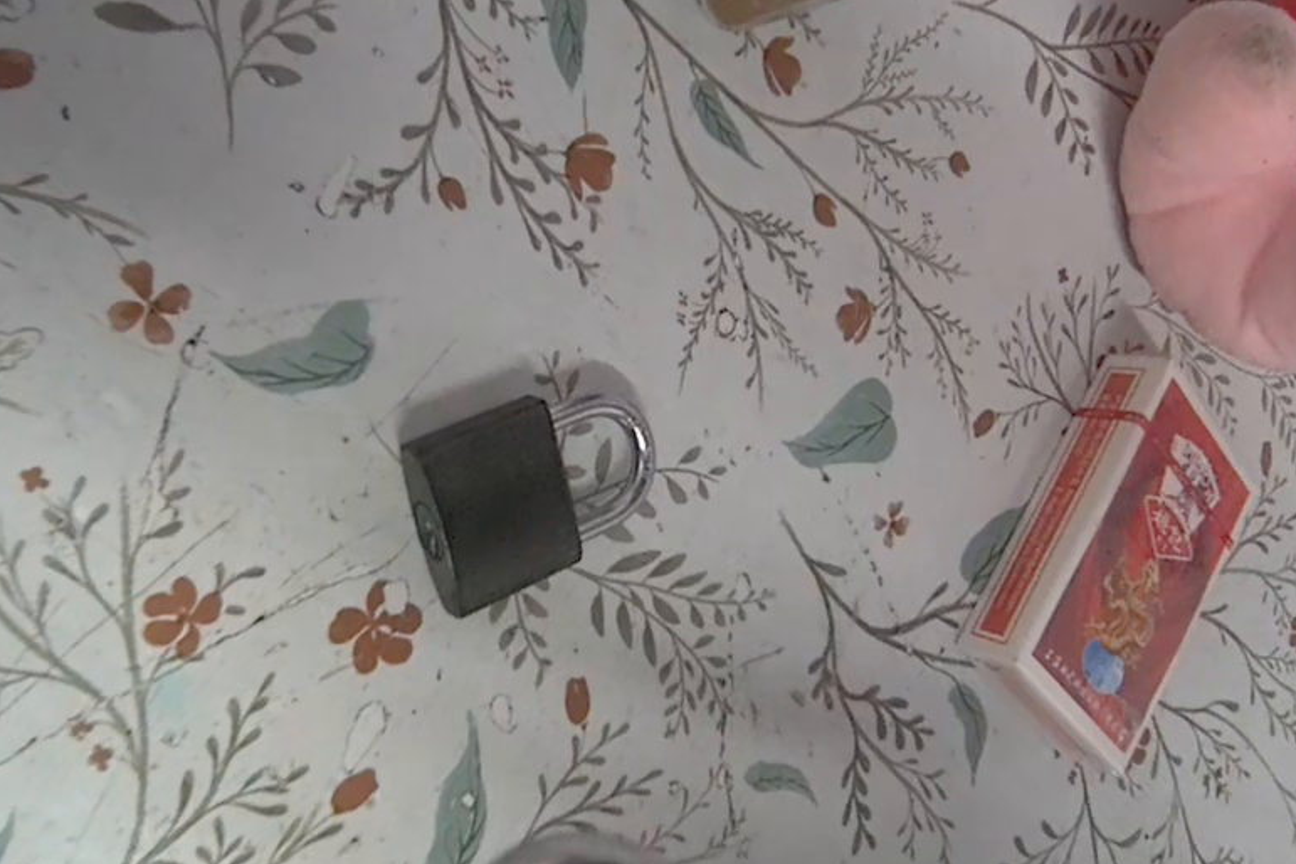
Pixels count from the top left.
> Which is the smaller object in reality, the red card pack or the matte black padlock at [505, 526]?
The matte black padlock
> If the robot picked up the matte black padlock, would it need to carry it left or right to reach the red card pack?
Right
